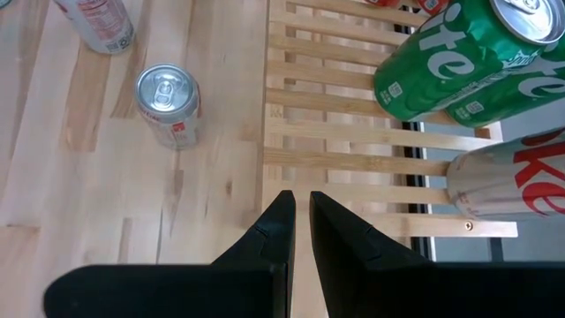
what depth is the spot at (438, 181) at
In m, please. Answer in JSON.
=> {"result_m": 0.272}
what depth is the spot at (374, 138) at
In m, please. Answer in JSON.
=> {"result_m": 0.263}
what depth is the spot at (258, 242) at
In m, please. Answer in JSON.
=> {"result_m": 0.067}
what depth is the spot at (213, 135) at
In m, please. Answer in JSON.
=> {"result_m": 0.400}
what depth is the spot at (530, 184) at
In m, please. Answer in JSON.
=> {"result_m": 0.192}
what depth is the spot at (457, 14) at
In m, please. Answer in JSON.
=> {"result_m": 0.173}
